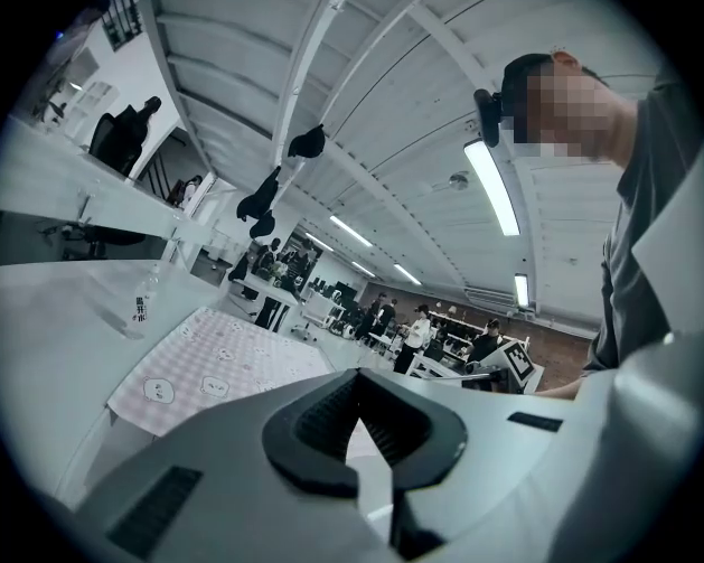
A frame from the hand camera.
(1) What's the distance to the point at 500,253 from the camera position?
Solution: 223.4 cm
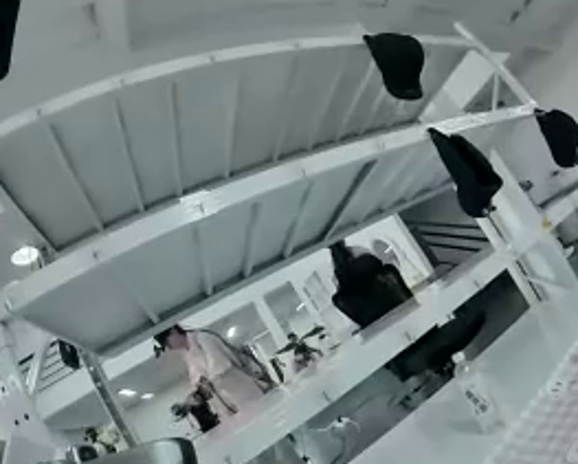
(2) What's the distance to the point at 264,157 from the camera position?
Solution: 144.7 cm
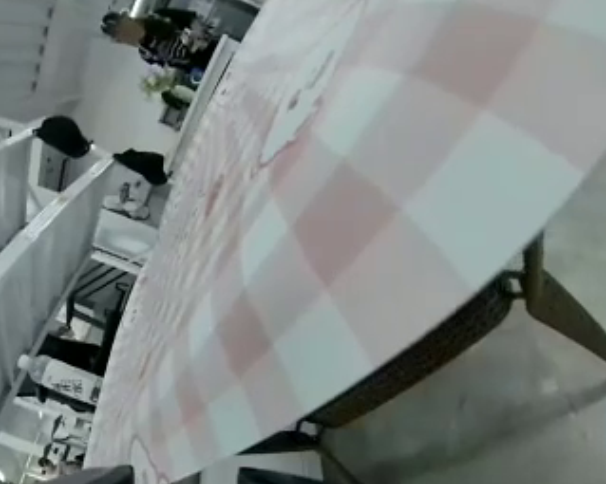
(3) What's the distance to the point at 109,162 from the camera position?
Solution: 107.5 cm
